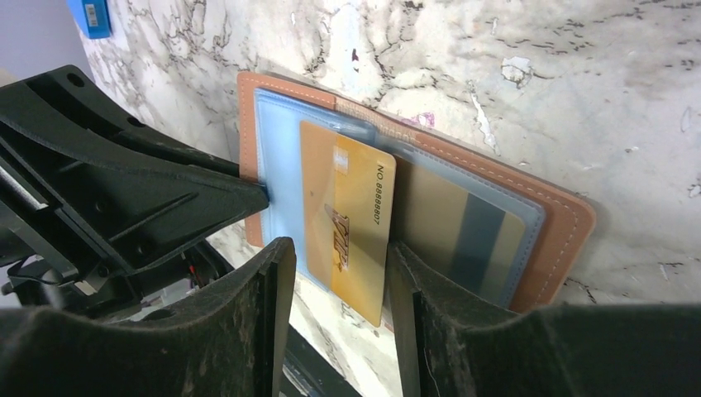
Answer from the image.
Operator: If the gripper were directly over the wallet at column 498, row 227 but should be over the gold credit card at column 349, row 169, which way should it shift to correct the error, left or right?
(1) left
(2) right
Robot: (1) left
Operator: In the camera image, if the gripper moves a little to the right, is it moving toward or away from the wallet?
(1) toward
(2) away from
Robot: (1) toward
